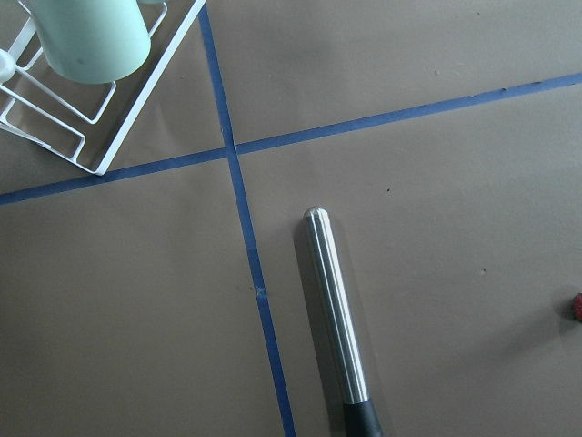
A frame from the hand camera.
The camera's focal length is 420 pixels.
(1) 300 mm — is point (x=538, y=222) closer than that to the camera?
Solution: no
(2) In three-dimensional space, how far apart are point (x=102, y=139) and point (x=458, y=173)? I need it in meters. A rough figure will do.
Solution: My estimate is 0.33 m.
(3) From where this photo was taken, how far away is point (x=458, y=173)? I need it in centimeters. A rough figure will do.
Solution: Around 39 cm.
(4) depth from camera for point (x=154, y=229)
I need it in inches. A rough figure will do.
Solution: 15 in from the camera.
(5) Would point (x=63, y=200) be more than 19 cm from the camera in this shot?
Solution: yes
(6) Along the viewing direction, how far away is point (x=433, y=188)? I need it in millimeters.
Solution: 394 mm or so.
